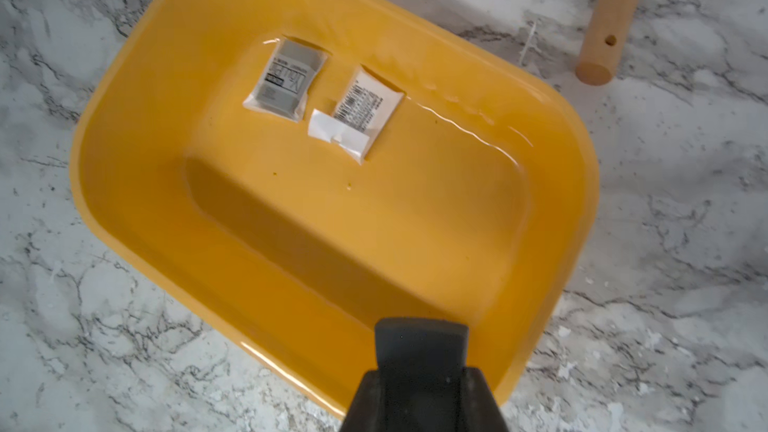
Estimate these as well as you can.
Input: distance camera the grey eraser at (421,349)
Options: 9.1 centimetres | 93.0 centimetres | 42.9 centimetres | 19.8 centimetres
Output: 9.1 centimetres
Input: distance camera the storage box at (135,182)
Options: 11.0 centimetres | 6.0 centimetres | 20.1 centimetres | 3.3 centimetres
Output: 20.1 centimetres
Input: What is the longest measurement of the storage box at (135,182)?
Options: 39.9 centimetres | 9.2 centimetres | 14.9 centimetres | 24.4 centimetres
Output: 24.4 centimetres
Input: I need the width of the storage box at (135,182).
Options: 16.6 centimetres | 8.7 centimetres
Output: 16.6 centimetres
